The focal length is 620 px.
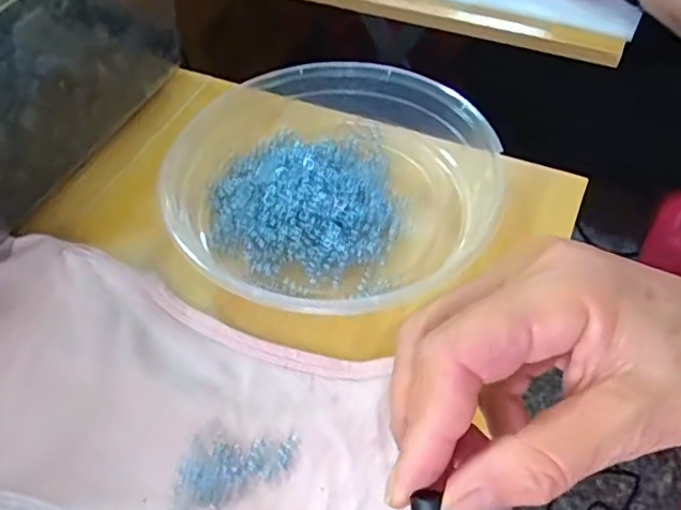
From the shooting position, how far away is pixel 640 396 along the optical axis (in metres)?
0.171

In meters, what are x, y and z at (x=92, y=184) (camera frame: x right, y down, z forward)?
(-0.181, -0.051, 0.452)

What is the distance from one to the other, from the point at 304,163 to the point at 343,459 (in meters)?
0.182

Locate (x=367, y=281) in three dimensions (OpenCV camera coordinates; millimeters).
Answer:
(16, 15, 362)

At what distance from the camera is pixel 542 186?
43.2 cm

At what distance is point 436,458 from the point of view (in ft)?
0.565

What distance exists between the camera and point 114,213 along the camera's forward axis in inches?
16.98

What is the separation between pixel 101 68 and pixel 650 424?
0.387m

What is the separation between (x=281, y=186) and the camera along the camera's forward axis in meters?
0.387

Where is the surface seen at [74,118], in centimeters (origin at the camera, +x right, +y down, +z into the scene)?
(-17.0, -8.7, 39.6)

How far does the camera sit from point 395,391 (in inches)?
7.51

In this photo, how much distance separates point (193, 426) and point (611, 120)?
1.714ft

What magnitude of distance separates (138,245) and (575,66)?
1.464 feet

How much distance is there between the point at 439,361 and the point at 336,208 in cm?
21.3

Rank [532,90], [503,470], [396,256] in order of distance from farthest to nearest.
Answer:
1. [532,90]
2. [396,256]
3. [503,470]

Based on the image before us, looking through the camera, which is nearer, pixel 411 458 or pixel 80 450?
pixel 411 458

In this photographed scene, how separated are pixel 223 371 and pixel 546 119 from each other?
477mm

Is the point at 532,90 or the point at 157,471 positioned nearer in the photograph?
the point at 157,471

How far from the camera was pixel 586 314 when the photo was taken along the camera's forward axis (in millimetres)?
170

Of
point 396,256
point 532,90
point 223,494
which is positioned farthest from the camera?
point 532,90

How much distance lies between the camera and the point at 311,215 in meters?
0.374

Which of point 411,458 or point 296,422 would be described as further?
point 296,422

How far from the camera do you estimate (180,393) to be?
1.066 ft
